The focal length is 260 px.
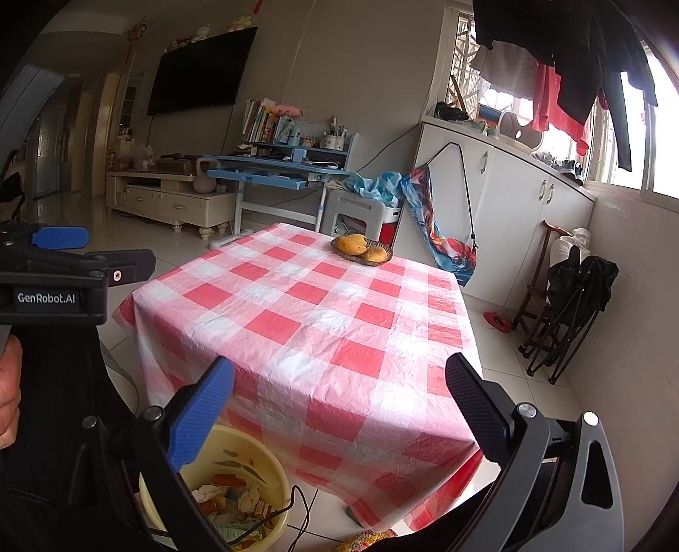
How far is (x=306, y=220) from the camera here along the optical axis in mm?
1539

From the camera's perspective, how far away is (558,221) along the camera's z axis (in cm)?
111.5

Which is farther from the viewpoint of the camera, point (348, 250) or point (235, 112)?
point (235, 112)

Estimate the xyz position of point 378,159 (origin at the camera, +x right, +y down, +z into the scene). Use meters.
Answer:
(0.247, -0.783, 1.495)

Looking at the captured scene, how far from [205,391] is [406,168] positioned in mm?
1654

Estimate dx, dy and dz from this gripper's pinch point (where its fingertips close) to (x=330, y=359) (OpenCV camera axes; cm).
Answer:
(-1.1, 4.8, 15.7)

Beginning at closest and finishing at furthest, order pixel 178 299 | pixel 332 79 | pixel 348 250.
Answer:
pixel 178 299 → pixel 348 250 → pixel 332 79

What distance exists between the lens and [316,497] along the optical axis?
44.4 cm

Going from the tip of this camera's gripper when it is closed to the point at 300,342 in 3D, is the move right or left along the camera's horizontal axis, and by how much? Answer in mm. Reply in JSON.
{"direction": "left", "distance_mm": 47}

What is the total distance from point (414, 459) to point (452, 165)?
1368mm

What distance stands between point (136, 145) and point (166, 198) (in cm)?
92.6

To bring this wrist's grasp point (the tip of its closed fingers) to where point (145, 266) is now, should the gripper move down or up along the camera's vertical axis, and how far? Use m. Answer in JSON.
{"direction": "up", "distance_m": 0.047}

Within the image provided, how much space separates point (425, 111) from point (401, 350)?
5.192 feet

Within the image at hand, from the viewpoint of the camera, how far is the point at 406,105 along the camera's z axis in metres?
1.31

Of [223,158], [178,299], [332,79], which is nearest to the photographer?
[178,299]

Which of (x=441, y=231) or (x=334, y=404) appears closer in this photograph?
(x=334, y=404)

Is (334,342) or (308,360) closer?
(308,360)

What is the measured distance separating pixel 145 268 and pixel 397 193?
4.440 ft

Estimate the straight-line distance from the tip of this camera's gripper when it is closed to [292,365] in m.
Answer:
0.15

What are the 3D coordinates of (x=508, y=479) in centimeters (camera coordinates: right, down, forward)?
(4.2, 4.8, 4.0)

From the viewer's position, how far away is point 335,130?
54.96 inches

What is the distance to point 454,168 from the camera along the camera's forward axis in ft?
3.92

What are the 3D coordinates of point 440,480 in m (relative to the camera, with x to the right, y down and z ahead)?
(0.117, 0.227, 0.224)

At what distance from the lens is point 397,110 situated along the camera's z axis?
133.8 cm

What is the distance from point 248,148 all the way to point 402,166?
3.218 ft

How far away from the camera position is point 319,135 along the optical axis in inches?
59.21
